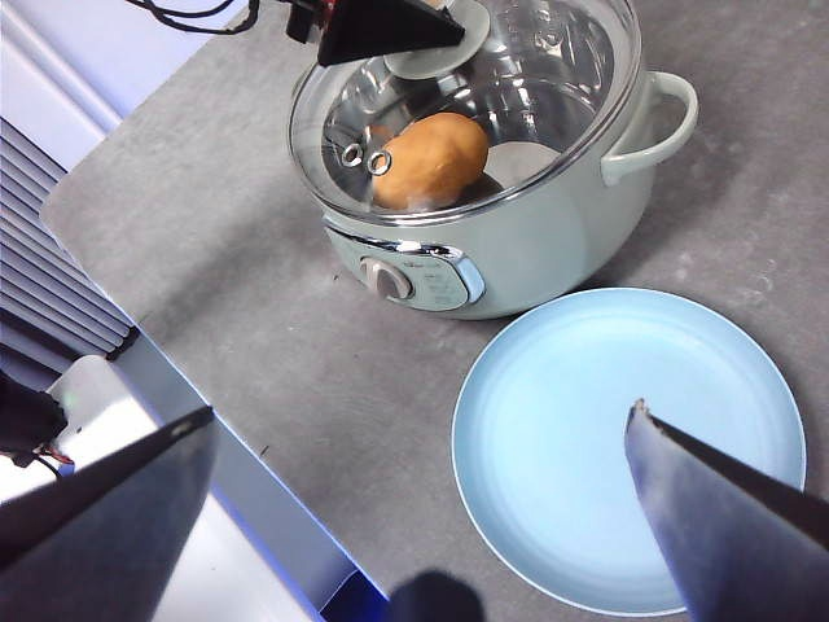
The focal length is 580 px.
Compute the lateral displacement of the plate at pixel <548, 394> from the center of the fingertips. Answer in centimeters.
Right: 8.5 centimeters.

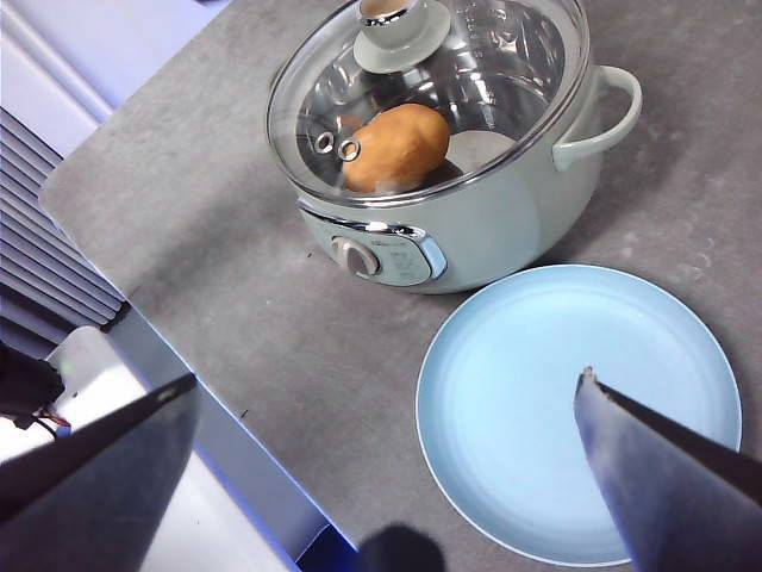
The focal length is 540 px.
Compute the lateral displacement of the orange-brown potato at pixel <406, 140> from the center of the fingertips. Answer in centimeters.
Right: 1.3 centimeters.

